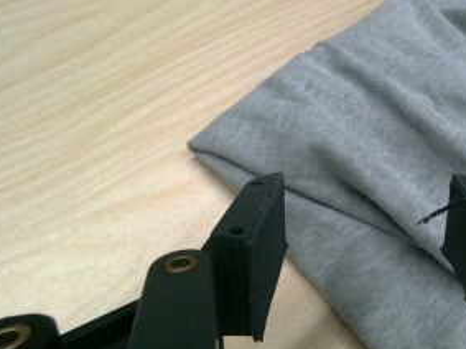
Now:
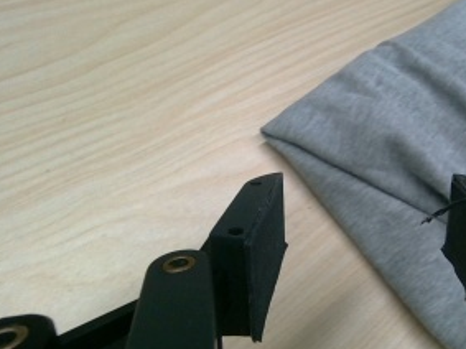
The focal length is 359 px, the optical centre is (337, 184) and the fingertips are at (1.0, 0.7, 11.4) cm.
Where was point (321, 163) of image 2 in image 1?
[250, 176]
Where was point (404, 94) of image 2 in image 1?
[335, 97]
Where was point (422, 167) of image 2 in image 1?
[350, 174]
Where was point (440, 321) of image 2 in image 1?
[376, 335]
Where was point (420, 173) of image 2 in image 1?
[349, 180]
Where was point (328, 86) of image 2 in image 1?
[257, 93]
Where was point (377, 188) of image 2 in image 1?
[309, 198]
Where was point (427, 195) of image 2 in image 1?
[360, 202]
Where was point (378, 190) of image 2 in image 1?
[310, 200]
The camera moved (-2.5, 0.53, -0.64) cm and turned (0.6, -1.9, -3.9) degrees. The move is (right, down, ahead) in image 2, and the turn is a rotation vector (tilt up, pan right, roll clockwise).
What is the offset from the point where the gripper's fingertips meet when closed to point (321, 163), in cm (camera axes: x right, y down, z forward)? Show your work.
Same point in image 1: (250, 176)
Lens distortion: small
With the camera's turn undone = (250, 176) rotated by (-0.6, 1.9, 3.9) degrees = (263, 174)
Parallax in x = 263 - 321 = -58 px
Pixels from centre = 263 - 337 = -74 px
Depth = (focal length * move right - pixels from centre * move ahead) / parallax = (359 * (-2.5) - (-74) * (-0.64)) / (-58) = (-897.5 - 47.36) / (-58) = -944.86 / (-58) = 16.3 cm
Right of the camera = (x - centre x) * depth / focal length = (321 - 337) * 16.3 / 359 = -0.7 cm
Down from the camera = (y - centre y) * depth / focal length = (163 - 184) * 16.3 / 359 = -1.0 cm
From the fingertips = (right, down, depth) - fingertips = (-0.7, -1.0, 16.3) - (1.0, 0.7, 11.4) = (-1.7, -1.7, 4.9) cm
Is that point where the fingertips would close? no
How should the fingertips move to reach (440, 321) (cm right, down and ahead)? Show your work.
Same point in image 1: (376, 335)
Lens distortion: small
With the camera's turn undone = (376, 335) rotated by (-0.6, 1.9, 3.9) degrees = (378, 343)
Parallax in x = 378 - 440 = -62 px
Pixels from centre = 378 - 337 = 41 px
Depth = (focal length * move right - pixels from centre * move ahead) / parallax = (359 * (-2.5) - 41 * (-0.64)) / (-62) = (-897.5 - (-26.24)) / (-62) = -871.26 / (-62) = 14.1 cm
Right of the camera = (x - centre x) * depth / focal length = (440 - 337) * 14.1 / 359 = 4.0 cm
Down from the camera = (y - centre y) * depth / focal length = (321 - 184) * 14.1 / 359 = 5.4 cm
From the fingertips = (right, down, depth) - fingertips = (4.0, 5.4, 14.1) - (1.0, 0.7, 11.4) = (3.0, 4.7, 2.7) cm
Is that point where the fingertips would close? no
